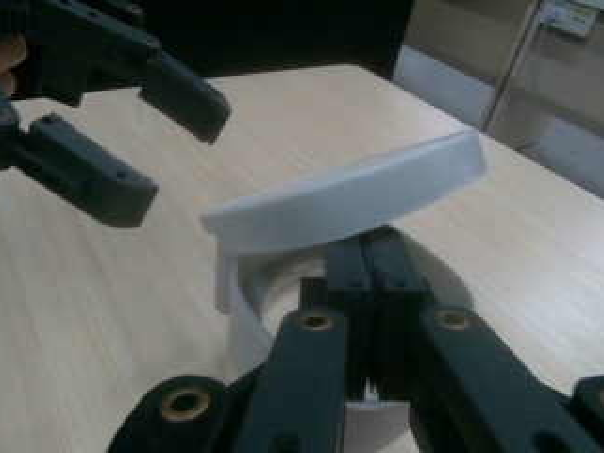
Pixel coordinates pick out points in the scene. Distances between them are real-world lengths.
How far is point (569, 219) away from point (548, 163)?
169.3 centimetres

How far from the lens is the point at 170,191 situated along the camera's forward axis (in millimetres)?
330

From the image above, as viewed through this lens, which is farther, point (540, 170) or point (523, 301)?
point (540, 170)

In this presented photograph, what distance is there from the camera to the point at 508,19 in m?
1.393

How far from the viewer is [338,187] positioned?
3.58 inches

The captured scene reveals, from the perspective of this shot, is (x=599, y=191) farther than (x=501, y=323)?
Yes

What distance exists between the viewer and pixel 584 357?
9.89 inches

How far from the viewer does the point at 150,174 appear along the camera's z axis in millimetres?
343

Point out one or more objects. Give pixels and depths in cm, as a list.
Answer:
- raised lid [346,193]: 9.1 cm

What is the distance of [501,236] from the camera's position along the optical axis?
33.6cm

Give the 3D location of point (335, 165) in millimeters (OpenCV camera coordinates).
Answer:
(32, -59, 391)

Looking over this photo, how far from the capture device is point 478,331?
0.066m

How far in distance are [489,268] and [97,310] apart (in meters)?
0.268

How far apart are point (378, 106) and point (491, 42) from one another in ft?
4.084

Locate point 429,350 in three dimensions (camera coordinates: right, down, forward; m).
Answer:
(0.020, 0.020, 0.064)

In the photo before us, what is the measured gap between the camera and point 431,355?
6.3 cm

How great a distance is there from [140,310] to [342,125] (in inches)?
11.91

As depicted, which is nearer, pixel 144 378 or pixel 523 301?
pixel 144 378
